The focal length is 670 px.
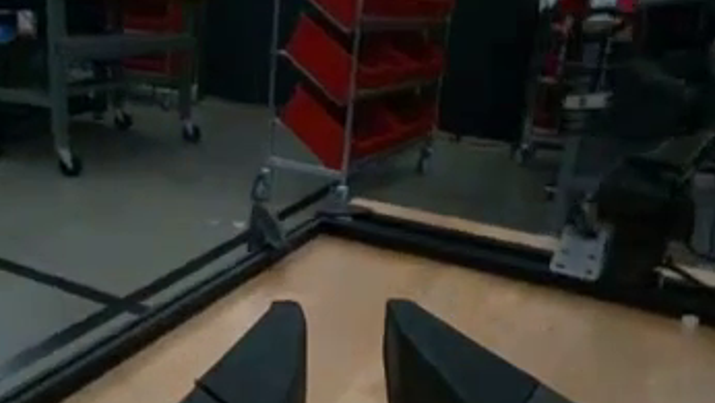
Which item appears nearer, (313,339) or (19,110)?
(313,339)

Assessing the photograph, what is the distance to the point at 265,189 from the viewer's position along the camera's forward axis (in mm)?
3285

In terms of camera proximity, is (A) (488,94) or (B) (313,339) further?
(A) (488,94)

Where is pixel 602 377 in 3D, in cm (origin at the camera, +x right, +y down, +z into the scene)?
(20.7, 15.0, 58.8)

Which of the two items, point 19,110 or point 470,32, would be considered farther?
point 470,32

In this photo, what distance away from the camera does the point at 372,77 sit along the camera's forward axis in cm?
323.5

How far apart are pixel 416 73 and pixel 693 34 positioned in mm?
3111

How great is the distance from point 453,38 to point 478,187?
1.24 m

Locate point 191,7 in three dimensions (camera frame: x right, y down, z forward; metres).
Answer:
(-1.075, -1.249, 4.244)

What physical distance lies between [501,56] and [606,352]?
393.8cm

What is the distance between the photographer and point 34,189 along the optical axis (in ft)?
10.12

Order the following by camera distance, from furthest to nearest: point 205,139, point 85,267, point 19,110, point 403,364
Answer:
1. point 205,139
2. point 19,110
3. point 85,267
4. point 403,364

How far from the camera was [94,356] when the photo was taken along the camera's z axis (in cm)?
49.1

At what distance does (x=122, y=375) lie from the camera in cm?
50.1

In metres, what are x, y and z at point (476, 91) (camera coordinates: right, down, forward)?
(0.760, -0.711, 4.477)

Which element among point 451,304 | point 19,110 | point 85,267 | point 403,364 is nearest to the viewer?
point 403,364

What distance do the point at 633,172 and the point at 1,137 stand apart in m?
3.77

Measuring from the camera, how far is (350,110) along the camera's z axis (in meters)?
3.14

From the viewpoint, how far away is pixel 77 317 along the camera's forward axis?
79.40 inches

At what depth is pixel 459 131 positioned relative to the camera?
4.58 meters

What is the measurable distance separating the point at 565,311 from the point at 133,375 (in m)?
0.44

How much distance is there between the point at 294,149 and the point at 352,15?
934 millimetres

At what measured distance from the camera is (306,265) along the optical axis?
2.479 feet
